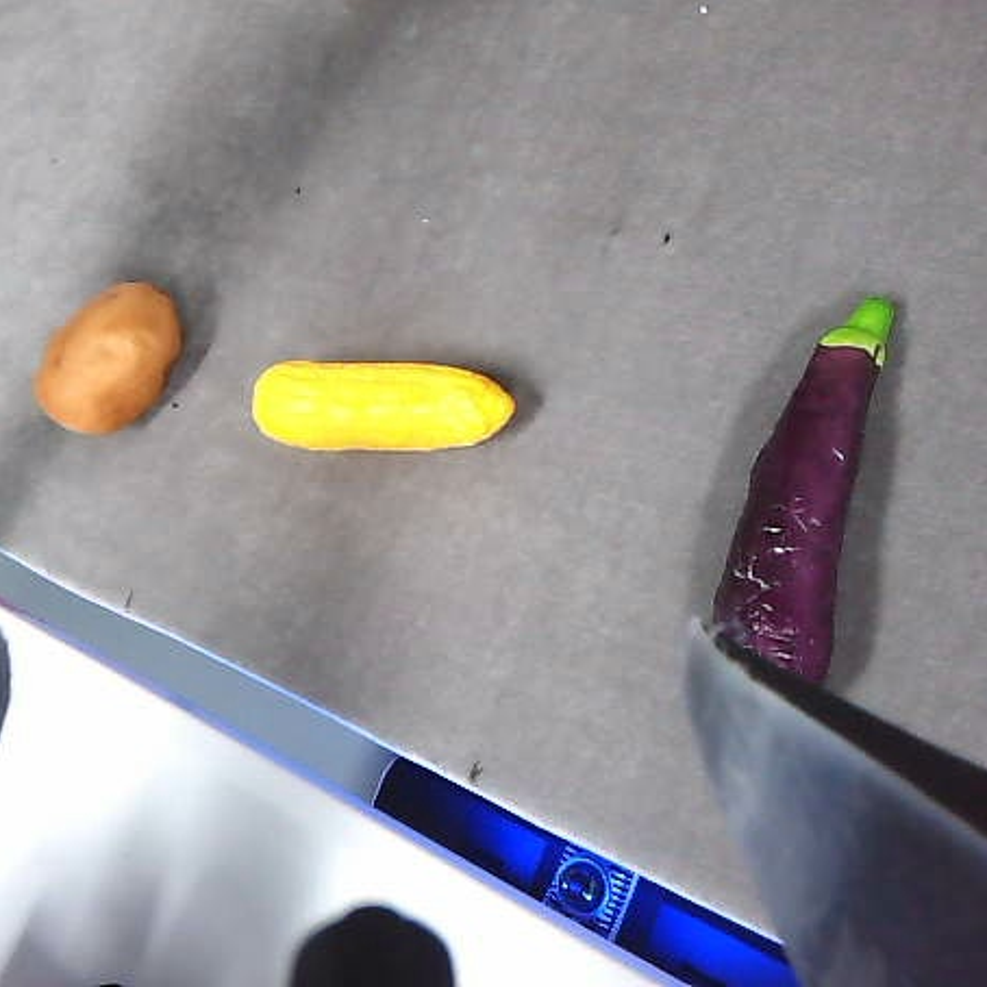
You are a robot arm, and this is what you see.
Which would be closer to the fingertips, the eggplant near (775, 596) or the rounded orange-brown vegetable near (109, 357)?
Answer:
eggplant
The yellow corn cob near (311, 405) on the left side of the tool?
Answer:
yes
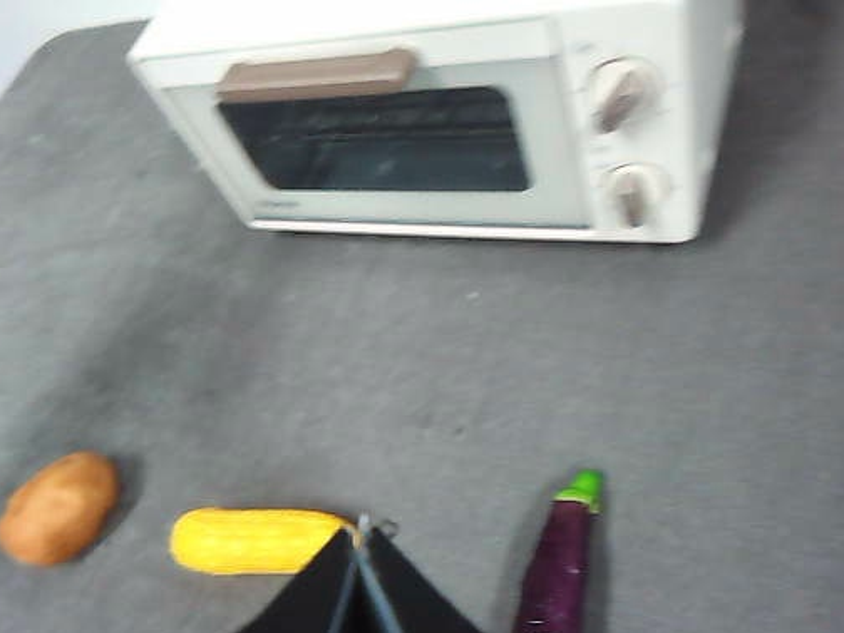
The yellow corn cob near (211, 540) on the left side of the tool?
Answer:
yes
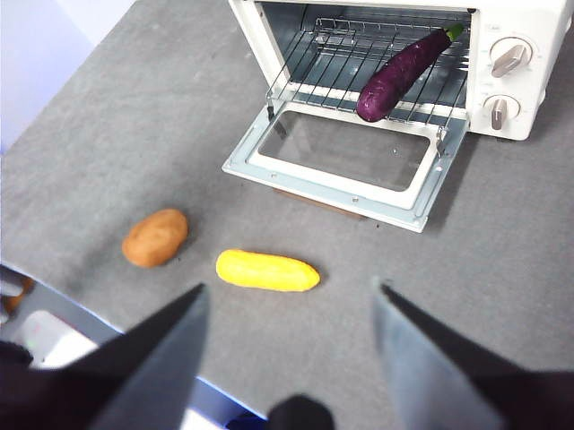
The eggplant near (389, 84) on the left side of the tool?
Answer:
no
